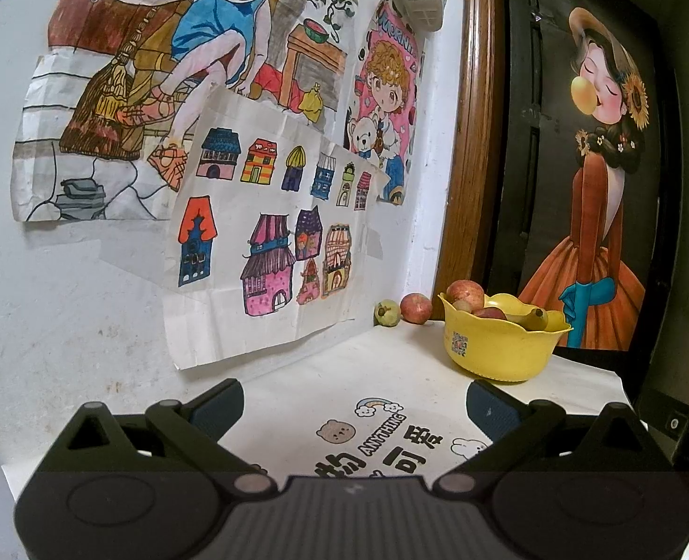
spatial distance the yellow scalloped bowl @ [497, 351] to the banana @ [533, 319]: 3.3 inches
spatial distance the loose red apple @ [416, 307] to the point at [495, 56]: 24.6 inches
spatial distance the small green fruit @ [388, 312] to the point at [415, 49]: 21.2 inches
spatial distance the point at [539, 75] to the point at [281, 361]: 41.4 inches
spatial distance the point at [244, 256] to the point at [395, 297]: 18.1 inches
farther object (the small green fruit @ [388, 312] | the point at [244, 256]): The small green fruit @ [388, 312]
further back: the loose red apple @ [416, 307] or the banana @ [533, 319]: The loose red apple
